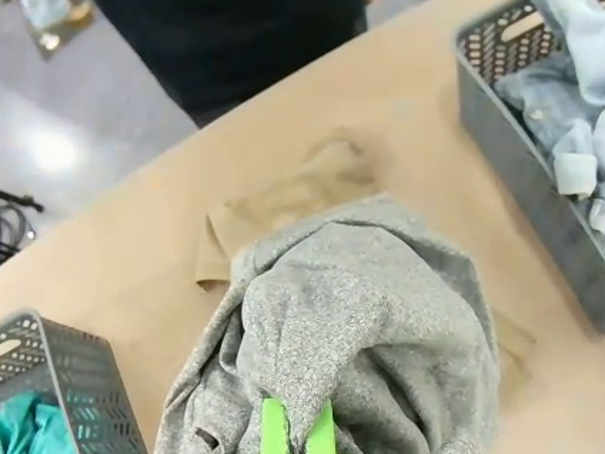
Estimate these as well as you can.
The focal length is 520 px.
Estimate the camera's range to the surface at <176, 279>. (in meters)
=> Estimated at 0.543 m.
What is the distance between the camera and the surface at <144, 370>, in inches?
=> Estimated at 20.5 in.
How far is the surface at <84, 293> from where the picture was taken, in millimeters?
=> Around 565 mm.
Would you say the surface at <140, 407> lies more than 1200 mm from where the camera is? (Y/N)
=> N.
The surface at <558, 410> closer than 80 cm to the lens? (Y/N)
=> Y.
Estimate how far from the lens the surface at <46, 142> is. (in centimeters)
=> 180.1 cm.
